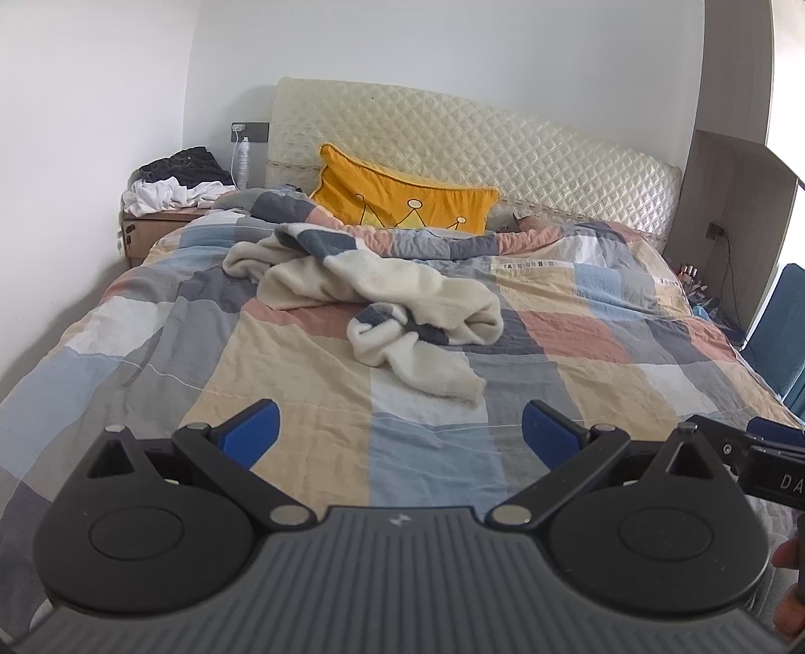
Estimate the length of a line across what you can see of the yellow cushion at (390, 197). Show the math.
Actual span ~ 62.4 cm
Opposite edges: (318, 178), (485, 223)
Apparent span = sqrt((485 - 318)**2 + (223 - 178)**2) = 173 px
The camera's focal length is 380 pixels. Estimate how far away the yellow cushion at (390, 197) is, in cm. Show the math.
Distance from the camera = focal length * actual span / apparent span = 380 * 62.4 / 173 = 137.1 cm
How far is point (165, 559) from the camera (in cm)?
4.2
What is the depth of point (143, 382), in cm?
45.3
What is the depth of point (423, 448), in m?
0.459
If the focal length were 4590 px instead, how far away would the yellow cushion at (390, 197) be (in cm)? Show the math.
Distance from the camera = focal length * actual span / apparent span = 4590 * 62.4 / 173 = 1655.6 cm
